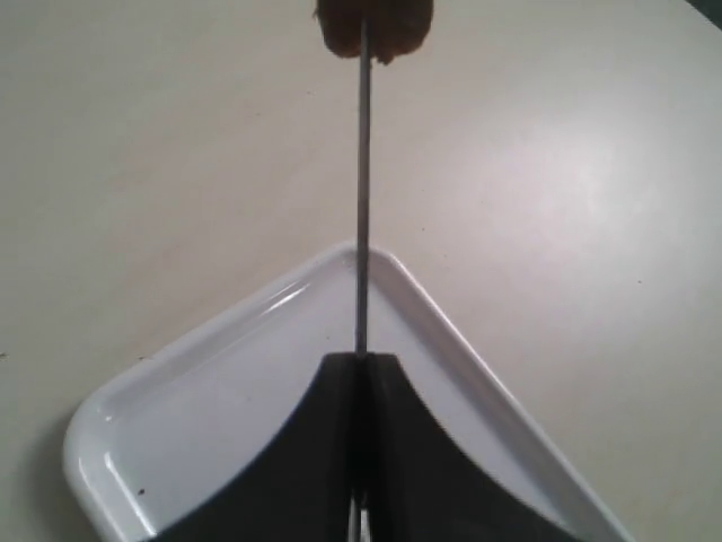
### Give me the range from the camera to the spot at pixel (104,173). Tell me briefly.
The spot at pixel (104,173) sits about 298 mm away.

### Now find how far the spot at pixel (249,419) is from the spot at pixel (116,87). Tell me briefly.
roughly 206 mm

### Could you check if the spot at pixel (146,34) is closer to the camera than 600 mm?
yes

